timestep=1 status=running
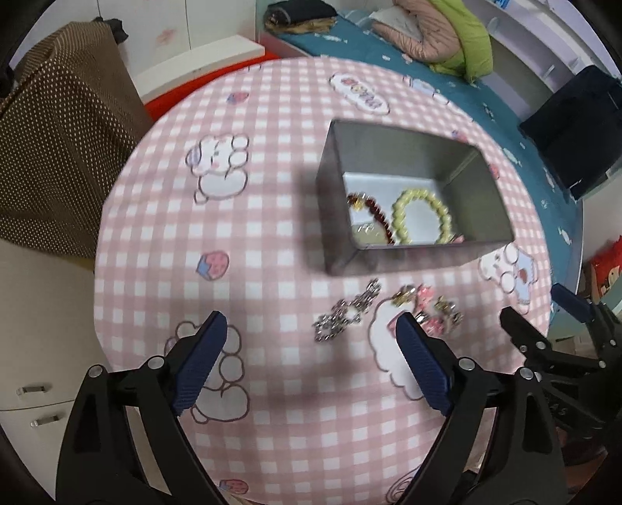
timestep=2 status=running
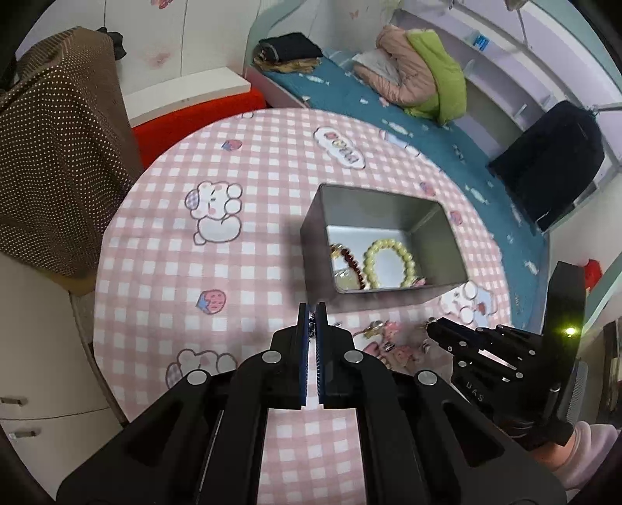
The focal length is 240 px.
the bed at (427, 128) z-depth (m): 1.107
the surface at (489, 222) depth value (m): 0.862
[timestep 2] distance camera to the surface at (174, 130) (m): 0.812
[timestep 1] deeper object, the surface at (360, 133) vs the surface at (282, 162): surface at (282, 162)
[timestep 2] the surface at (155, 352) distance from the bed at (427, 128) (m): 1.454
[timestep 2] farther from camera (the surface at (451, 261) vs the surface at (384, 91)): surface at (384, 91)
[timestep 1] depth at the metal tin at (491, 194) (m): 0.159
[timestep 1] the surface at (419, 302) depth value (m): 0.178
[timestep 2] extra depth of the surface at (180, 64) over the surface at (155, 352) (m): 0.643
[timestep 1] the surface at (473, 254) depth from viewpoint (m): 0.158
